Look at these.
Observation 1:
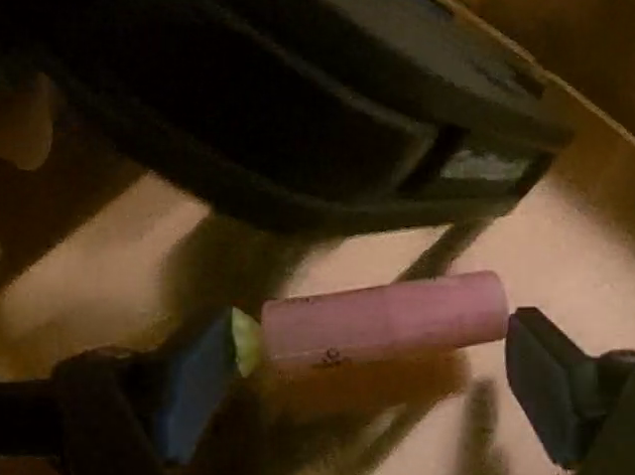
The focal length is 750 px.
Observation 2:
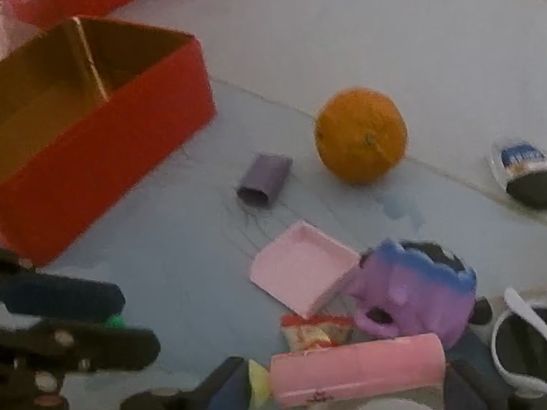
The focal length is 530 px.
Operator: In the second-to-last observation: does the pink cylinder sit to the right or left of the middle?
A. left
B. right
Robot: B.
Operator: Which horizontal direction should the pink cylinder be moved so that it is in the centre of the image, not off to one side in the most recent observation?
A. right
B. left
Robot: B.
